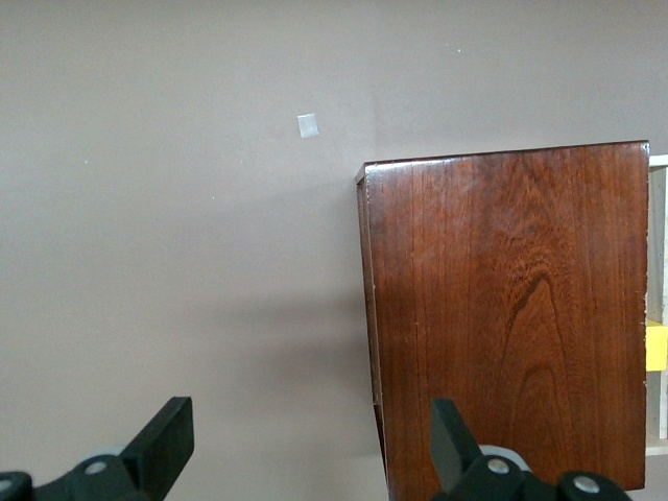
- camera to the point at 504,26 distance pls
Use centimetres.
- 54.2 cm.
- The point at 311,212 — depth? Use centimetres.
- 57.2 cm.
- Quick sanity check: the point at 146,400 more than 30 cm out from the camera? (Y/N)
- Y.
- What's the depth to the point at 418,179? Use centimetres.
- 36.1 cm.
- In three-dimensional space, how far apart are the point at 526,260 and the point at 418,179? Use centimetres.
- 12.6 cm.
